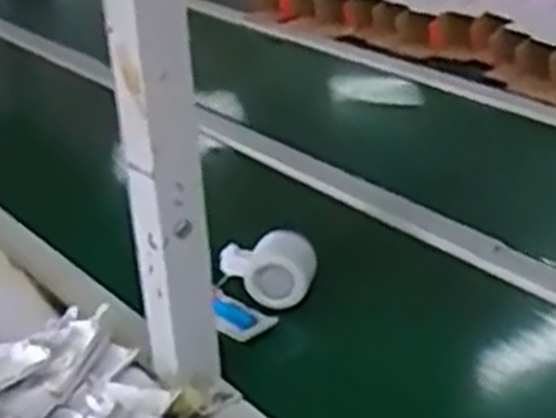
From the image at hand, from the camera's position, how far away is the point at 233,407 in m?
0.744

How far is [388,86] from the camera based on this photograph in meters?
1.829

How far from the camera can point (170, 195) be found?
68.6cm

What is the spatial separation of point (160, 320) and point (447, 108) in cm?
120.3

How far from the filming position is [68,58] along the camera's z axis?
2059 millimetres

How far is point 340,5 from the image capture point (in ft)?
5.651

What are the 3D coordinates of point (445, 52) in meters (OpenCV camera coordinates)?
(0.258, -0.240, 1.516)

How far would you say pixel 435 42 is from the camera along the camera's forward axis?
5.031 ft

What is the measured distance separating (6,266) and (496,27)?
2.875 ft

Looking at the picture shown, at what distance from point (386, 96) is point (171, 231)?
47.65 inches

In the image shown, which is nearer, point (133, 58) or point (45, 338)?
point (133, 58)

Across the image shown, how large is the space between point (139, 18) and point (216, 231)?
27.5 centimetres

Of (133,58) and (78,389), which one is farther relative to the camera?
(78,389)

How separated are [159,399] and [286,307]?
0.193 metres

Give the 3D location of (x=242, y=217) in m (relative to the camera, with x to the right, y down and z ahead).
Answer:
(-0.032, 0.008, 0.867)

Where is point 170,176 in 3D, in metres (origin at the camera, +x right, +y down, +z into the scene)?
(-0.075, -0.022, 0.680)

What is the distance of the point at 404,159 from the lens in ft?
6.309

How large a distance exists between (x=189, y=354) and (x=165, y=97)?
0.658ft

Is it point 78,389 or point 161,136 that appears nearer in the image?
point 161,136

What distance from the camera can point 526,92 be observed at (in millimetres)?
1376

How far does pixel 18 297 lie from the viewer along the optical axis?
0.902 m
